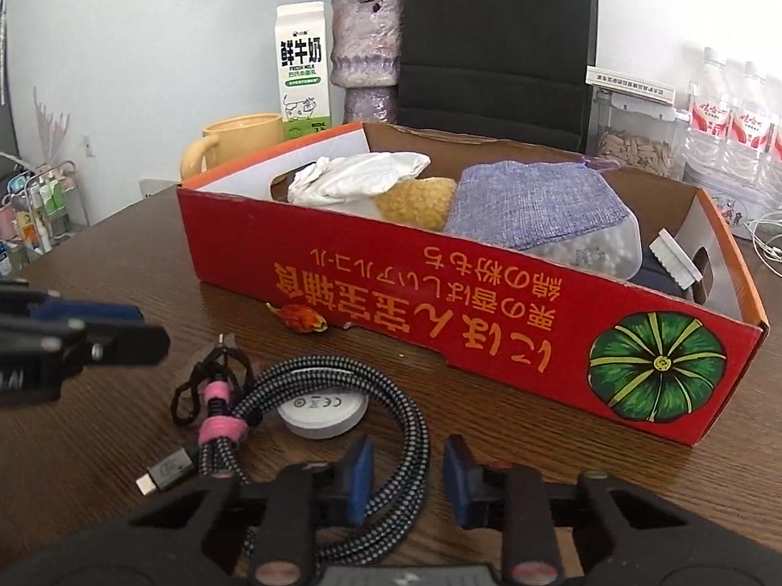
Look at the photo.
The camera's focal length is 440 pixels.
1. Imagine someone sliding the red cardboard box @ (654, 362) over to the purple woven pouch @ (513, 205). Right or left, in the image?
left
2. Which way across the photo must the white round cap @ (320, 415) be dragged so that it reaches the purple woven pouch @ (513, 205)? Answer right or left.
right
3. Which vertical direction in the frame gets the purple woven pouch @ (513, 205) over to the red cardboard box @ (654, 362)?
down
